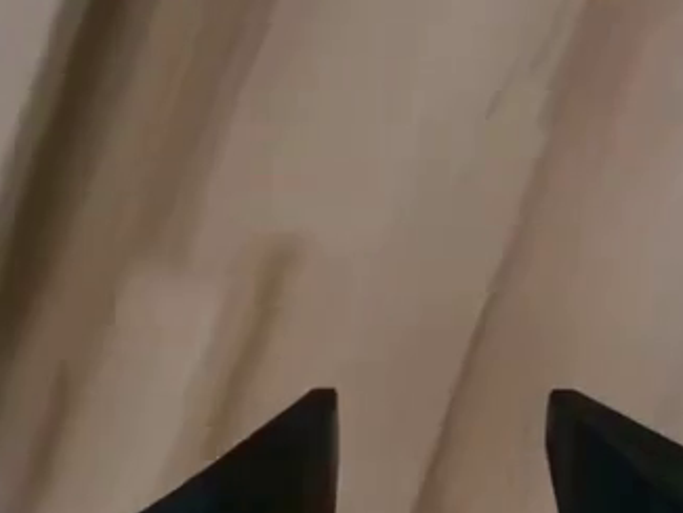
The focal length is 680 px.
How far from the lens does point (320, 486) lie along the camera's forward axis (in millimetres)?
87

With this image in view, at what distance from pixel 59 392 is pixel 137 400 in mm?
33

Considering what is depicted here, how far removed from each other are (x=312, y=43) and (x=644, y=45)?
122mm

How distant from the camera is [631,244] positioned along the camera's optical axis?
0.233 meters

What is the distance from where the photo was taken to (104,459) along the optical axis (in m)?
0.266

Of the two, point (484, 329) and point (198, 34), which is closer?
point (484, 329)

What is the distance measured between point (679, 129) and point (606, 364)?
87 mm

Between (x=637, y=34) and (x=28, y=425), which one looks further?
(x=28, y=425)

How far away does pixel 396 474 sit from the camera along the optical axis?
0.241 m

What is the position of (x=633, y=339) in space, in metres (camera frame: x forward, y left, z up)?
(0.229, -0.102, -0.029)

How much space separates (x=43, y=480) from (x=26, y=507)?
13 mm

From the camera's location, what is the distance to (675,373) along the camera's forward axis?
22.5 centimetres

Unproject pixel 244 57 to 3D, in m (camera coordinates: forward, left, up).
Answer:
(0.272, 0.037, 0.076)

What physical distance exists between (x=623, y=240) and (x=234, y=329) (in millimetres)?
146

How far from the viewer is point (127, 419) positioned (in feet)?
0.871

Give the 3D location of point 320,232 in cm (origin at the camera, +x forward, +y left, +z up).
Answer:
(25.7, 0.7, 0.9)

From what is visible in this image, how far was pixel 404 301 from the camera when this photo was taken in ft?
0.813

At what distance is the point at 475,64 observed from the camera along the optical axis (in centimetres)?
25.2

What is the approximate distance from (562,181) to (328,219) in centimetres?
8.6

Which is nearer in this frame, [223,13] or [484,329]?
[484,329]

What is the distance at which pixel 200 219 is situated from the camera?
268 millimetres
